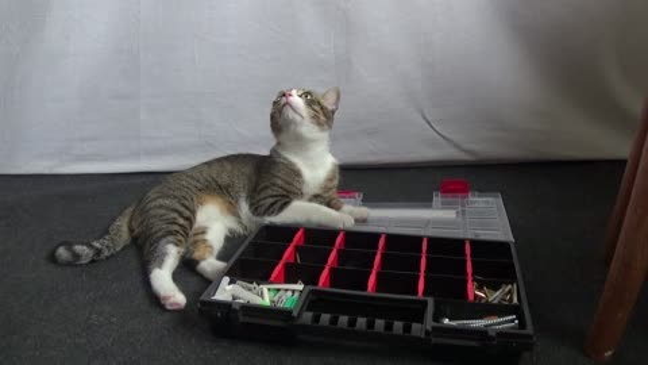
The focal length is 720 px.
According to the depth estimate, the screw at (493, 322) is 772 mm from the camera.
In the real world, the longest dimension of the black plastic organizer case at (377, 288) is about 381 mm.
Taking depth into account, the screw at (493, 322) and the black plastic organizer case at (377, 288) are 156 mm apart.
